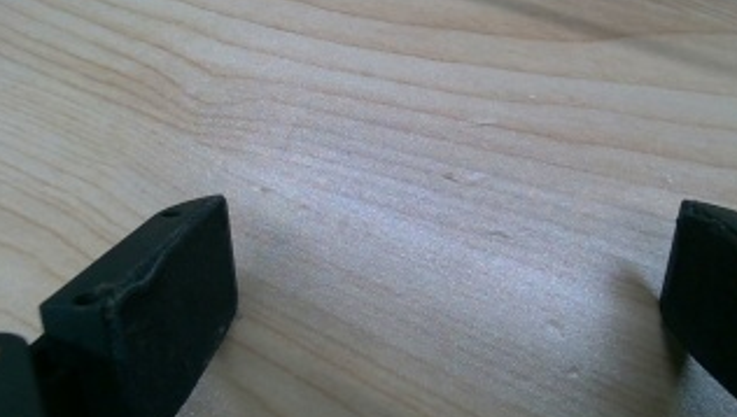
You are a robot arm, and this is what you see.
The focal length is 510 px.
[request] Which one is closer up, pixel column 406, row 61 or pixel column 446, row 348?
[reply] pixel column 446, row 348
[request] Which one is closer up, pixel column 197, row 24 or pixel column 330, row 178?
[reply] pixel column 330, row 178
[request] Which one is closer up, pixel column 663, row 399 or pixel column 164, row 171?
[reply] pixel column 663, row 399
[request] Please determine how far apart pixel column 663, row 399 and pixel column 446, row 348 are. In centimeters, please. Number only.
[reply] 4.0
